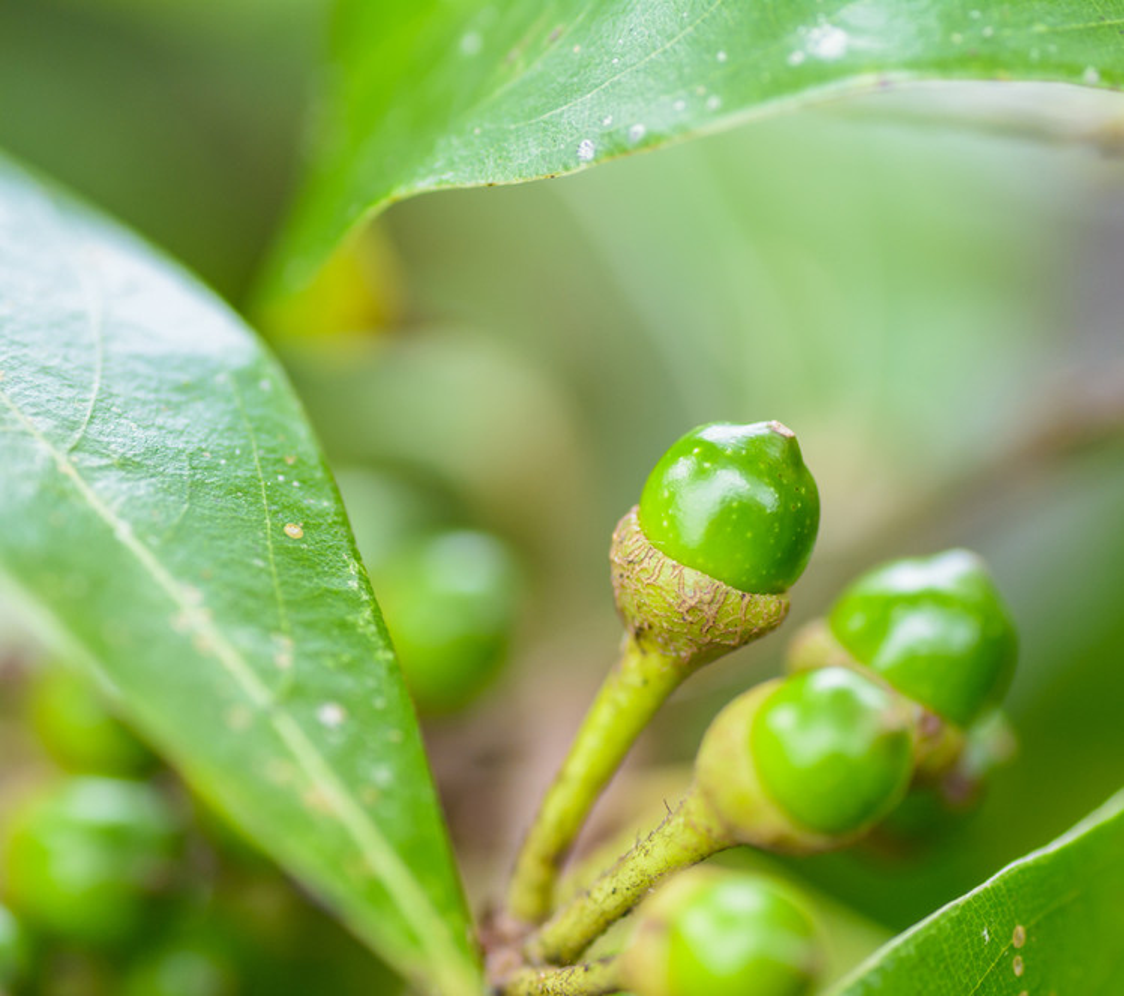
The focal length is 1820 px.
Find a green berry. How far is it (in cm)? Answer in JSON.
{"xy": [931, 632], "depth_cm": 9.7}
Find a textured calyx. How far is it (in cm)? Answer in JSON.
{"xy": [683, 602], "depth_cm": 8.6}
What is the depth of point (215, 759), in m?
0.084
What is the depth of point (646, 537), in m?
0.088
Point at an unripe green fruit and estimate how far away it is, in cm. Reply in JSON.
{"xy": [808, 761], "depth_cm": 8.5}
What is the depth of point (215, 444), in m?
0.090
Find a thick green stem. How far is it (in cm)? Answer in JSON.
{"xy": [589, 771], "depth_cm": 9.1}
